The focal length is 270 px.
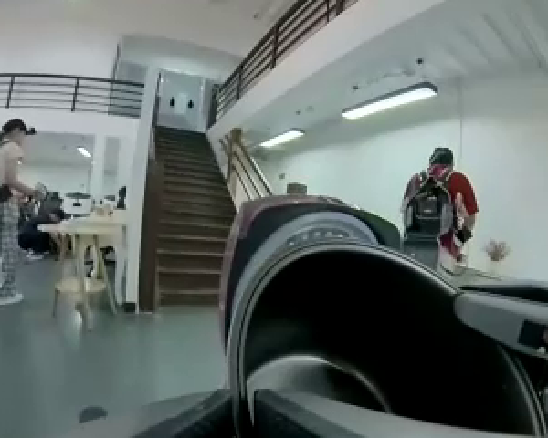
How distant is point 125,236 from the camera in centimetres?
212.5

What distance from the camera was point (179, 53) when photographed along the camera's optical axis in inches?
211.71

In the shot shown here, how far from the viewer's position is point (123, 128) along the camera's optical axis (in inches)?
191.18

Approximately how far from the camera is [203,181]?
423.2 cm

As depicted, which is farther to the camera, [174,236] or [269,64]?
[269,64]

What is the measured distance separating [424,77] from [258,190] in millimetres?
2319

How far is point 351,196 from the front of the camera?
3686 mm

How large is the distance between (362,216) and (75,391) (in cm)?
152.9

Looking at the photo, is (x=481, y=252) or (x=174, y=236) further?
(x=174, y=236)

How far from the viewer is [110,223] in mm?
2027

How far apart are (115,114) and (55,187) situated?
188.5 centimetres

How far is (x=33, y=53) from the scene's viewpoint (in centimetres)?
382.7

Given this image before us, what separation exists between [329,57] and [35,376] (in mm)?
3180

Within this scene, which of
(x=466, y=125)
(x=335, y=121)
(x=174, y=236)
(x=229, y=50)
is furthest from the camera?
(x=229, y=50)

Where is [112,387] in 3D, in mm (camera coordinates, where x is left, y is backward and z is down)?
(827, -1111, 864)

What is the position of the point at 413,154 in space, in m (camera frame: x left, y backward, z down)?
(-1.552, -2.965, -0.741)

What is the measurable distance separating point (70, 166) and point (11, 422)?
525.4 centimetres

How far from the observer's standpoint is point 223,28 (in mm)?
5630

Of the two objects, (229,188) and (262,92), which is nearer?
(262,92)

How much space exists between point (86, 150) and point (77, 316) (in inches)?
165.86

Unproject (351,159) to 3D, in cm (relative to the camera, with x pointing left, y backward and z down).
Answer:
(-105.3, -374.2, -81.3)

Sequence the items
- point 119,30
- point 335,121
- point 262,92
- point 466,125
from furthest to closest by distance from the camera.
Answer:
point 119,30 > point 335,121 > point 262,92 > point 466,125

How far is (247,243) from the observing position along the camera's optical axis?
27.7 centimetres
